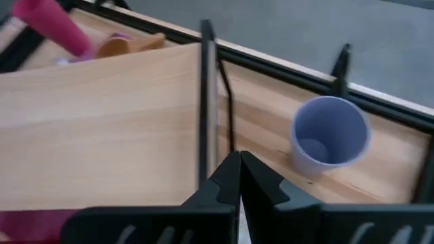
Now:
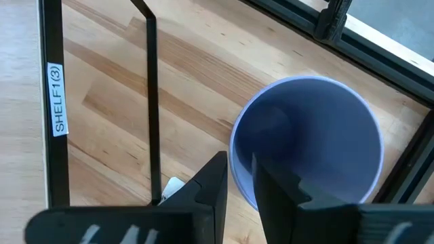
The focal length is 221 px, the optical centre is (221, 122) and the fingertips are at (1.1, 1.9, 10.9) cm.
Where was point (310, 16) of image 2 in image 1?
[326, 85]
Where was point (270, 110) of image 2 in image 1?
[311, 141]
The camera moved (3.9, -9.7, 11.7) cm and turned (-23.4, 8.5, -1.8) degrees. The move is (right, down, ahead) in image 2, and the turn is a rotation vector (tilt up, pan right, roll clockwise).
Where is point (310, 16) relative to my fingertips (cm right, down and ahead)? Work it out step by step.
Same point in image 1: (326, 85)
Lens distortion: small
Without the rotation = (326, 85) rotated by (23.4, -8.5, 1.8) degrees = (304, -11)
Shift in y = -11 − 16 = -27 px
Pixels from centre = -11 − 122 = -133 px
Depth = (focal length × move down − pixels from centre × move ahead) / shift = (221 × (-9.7) − (-133) × 11.7) / (-27) = (-2143.7 − (-1556.1)) / (-27) = -587.6 / (-27) = 21.8 cm
Right of the camera = (x − centre x) × depth / focal length = (310 − 221) × 21.8 / 221 = 8.8 cm
Down from the camera = (y − centre y) × depth / focal length = (16 − 122) × 21.8 / 221 = -10.5 cm
From the fingertips = (right, down, depth) − fingertips = (8.8, -10.5, 21.8) − (1.1, 1.9, 10.9) = (7.7, -12.4, 10.9) cm
Between the fingers? no
